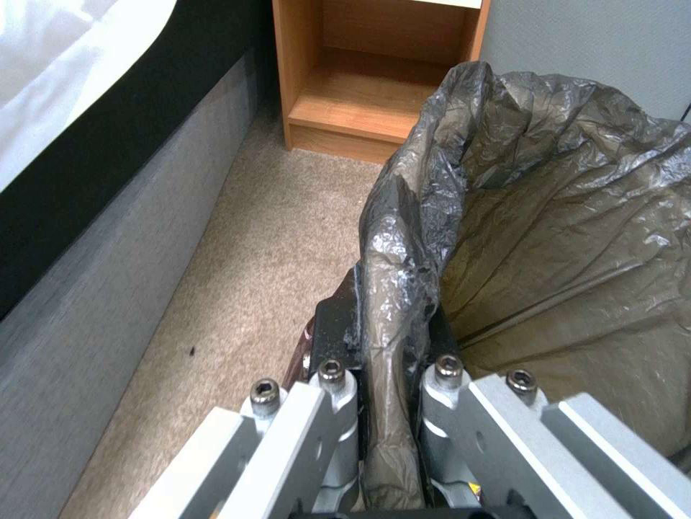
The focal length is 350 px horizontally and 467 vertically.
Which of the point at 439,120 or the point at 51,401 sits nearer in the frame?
the point at 439,120

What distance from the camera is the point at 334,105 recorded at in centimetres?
85.1

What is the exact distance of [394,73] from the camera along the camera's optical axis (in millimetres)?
936

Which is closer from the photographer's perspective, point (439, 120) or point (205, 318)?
point (439, 120)

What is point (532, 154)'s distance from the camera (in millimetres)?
193

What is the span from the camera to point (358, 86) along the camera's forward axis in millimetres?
897

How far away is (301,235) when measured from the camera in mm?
715

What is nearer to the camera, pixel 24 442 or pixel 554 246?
pixel 554 246

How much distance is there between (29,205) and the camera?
362 mm

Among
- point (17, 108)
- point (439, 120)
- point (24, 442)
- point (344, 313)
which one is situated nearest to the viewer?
point (344, 313)

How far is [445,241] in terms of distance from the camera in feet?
0.465

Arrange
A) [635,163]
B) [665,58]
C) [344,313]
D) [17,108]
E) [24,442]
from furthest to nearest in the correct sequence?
[665,58]
[24,442]
[17,108]
[635,163]
[344,313]

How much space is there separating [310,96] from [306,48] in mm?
93

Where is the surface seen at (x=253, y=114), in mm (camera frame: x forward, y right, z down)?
(916, -238, -289)

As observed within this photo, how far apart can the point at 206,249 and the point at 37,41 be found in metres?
0.415

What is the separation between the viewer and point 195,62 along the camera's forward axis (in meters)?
0.568

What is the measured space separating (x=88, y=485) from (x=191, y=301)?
0.801 ft

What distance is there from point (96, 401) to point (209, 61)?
43.8 centimetres

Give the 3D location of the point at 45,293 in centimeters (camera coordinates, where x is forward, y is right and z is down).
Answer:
(39.8, -34.3, 2.7)

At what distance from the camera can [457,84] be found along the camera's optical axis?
0.171 m

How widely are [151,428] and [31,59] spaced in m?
0.376

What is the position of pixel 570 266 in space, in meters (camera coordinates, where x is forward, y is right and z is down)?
(0.213, 0.138, 0.002)

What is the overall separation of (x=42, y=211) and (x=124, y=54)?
160 millimetres
